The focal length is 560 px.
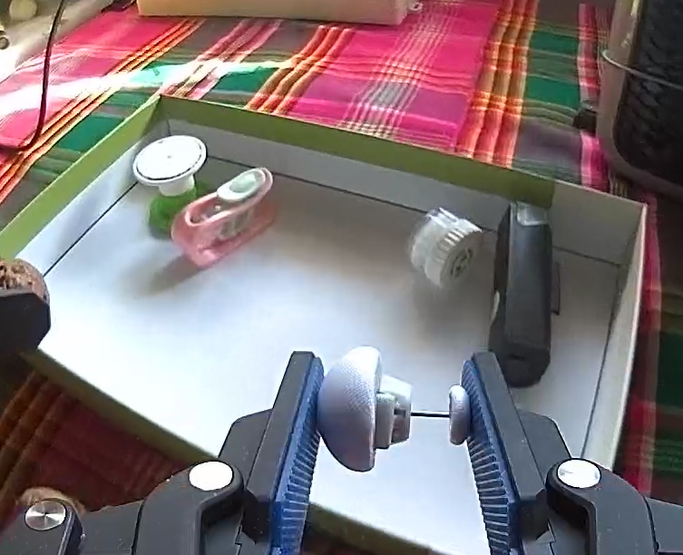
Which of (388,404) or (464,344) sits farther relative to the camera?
(464,344)

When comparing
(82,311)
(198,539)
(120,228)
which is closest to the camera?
(198,539)

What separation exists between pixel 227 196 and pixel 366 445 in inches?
5.93

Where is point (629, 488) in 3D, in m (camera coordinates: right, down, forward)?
(0.043, 0.033, 0.073)

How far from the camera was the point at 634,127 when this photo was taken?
0.737 feet

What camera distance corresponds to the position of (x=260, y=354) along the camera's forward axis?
205 mm

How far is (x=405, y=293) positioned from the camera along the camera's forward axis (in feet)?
0.71

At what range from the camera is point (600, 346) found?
0.627ft

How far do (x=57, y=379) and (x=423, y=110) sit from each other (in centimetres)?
23.5

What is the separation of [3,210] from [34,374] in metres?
0.13

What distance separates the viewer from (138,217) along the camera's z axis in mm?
260

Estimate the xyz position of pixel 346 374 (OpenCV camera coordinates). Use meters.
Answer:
(0.001, 0.019, 0.107)

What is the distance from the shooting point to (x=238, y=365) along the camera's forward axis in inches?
7.98

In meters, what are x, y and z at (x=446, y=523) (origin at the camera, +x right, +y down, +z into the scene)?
(0.031, 0.076, 0.158)

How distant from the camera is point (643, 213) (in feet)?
0.61

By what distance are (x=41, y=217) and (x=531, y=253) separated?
20.7 centimetres

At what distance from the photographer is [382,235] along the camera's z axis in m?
0.24

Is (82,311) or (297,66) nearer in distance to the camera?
(82,311)

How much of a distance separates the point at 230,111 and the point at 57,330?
130 millimetres

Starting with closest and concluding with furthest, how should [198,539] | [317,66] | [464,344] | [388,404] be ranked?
1. [198,539]
2. [388,404]
3. [464,344]
4. [317,66]

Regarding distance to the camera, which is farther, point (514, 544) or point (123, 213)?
point (123, 213)

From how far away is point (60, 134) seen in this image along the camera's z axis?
32.5 centimetres
